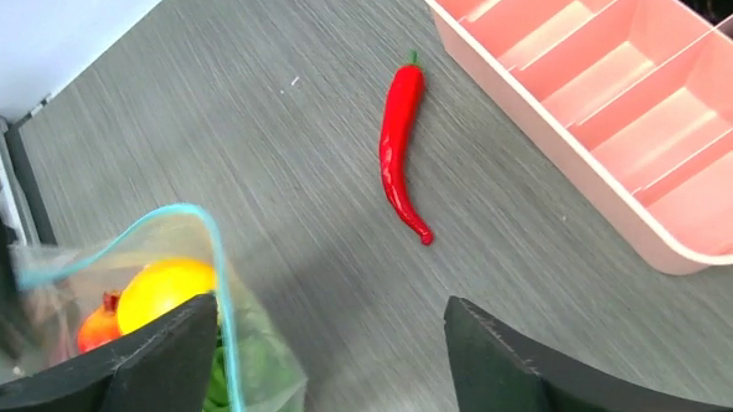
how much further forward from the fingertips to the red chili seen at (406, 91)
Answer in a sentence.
To be level with the red chili seen at (406, 91), the gripper must still advance 29.3 cm.
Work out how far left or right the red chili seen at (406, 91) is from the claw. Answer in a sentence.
The lateral move that lines the hand up with the red chili seen at (406, 91) is 6.0 cm right.
